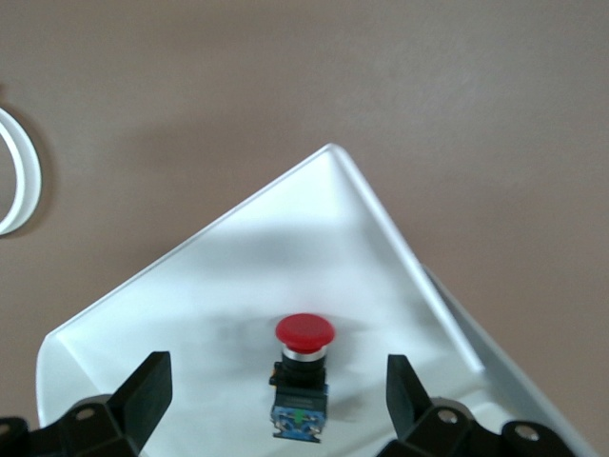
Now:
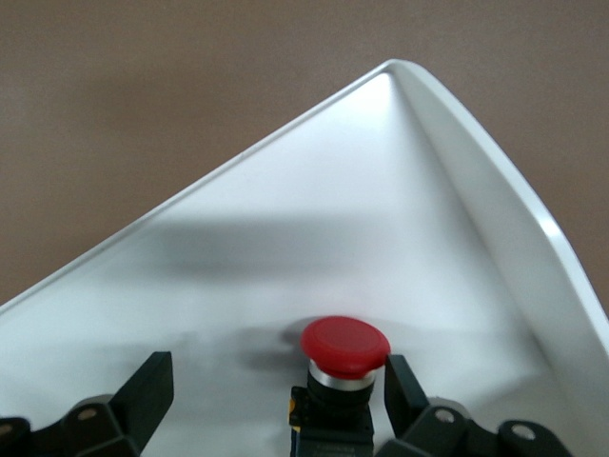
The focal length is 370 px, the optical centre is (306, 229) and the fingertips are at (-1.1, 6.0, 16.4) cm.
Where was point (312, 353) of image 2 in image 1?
[282, 338]
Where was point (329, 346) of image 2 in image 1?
[294, 333]
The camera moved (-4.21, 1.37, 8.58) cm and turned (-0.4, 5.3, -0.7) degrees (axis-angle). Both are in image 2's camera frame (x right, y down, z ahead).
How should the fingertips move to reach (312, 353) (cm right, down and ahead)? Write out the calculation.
Match in image 1: (282, 338)
Lens distortion: small
With the camera's turn undone = (282, 338) rotated by (0.4, -5.3, 0.7) degrees = (246, 336)
Disparity in x = 246 - 312 = -66 px
Pixels from centre = 246 - 306 = -60 px
Depth = (focal length * move right - pixels from centre * move ahead) / disparity = (370 * (-4.21) - (-60) * 8.58) / (-66) = (-1557.7 - (-514.8)) / (-66) = -1042.9 / (-66) = 15.8 cm
Right of the camera = (x - centre x) * depth / focal length = (312 - 306) * 15.8 / 370 = 0.3 cm
Down from the camera = (y - centre y) * depth / focal length = (353 - 229) * 15.8 / 370 = 5.3 cm
From the fingertips = (right, down, depth) - fingertips = (0.3, 5.3, 15.8) - (-1.1, 6.0, 16.4) = (1.4, -0.7, -0.6) cm
If I closed now, would that point be between the fingertips? yes
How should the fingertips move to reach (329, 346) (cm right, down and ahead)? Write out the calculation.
Match in image 1: (294, 333)
Lens distortion: small
With the camera's turn undone = (294, 333) rotated by (0.4, -5.3, 0.7) degrees = (258, 331)
Disparity in x = 258 - 329 = -71 px
Pixels from centre = 258 - 306 = -48 px
Depth = (focal length * move right - pixels from centre * move ahead) / disparity = (370 * (-4.21) - (-48) * 8.58) / (-71) = (-1557.7 - (-411.84)) / (-71) = -1145.86 / (-71) = 16.1 cm
Right of the camera = (x - centre x) * depth / focal length = (329 - 306) * 16.1 / 370 = 1.0 cm
Down from the camera = (y - centre y) * depth / focal length = (346 - 229) * 16.1 / 370 = 5.1 cm
From the fingertips = (right, down, depth) - fingertips = (1.0, 5.1, 16.1) - (-1.1, 6.0, 16.4) = (2.1, -0.9, -0.3) cm
If I closed now, would that point be between the fingertips? maybe
